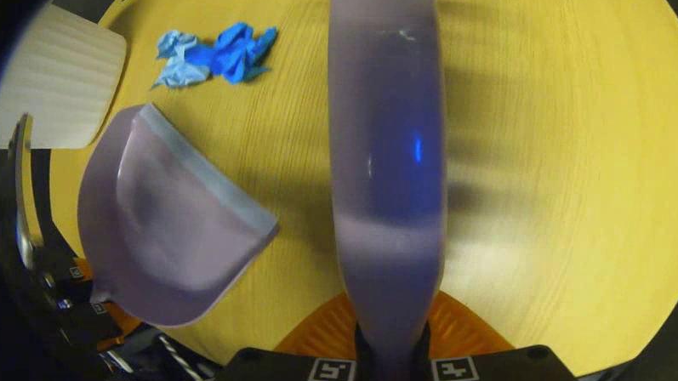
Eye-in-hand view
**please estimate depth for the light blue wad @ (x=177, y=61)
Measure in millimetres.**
I'd estimate 196 millimetres.

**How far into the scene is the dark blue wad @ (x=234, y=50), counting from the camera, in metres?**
0.181 metres from the camera.

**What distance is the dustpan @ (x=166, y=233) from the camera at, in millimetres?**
215 millimetres or so.

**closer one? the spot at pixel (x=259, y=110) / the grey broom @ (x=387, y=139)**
The grey broom @ (x=387, y=139) is closest.

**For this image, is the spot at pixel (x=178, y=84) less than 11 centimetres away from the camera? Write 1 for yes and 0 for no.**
0

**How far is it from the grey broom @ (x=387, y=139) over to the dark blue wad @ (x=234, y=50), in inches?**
approx 7.0 inches

